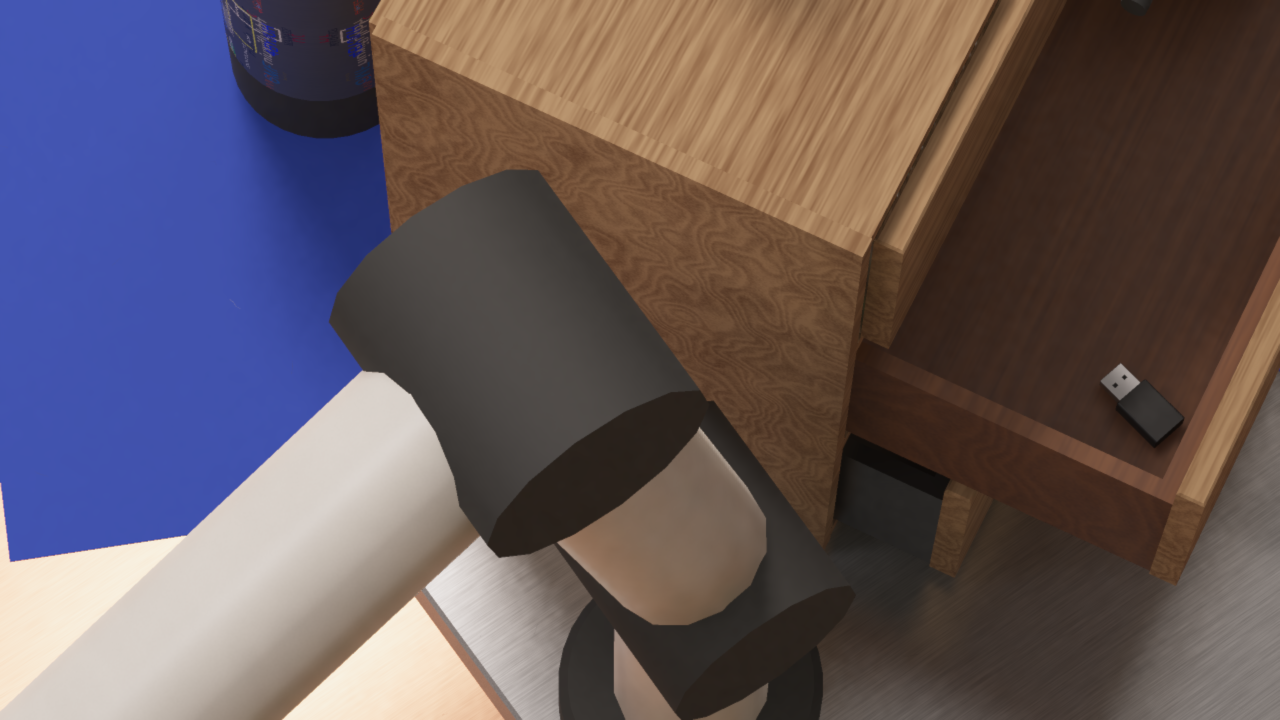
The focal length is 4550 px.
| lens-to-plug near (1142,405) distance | 1.87 m |
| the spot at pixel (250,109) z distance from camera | 2.05 m |
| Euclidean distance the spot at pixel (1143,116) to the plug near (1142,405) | 0.13 m |
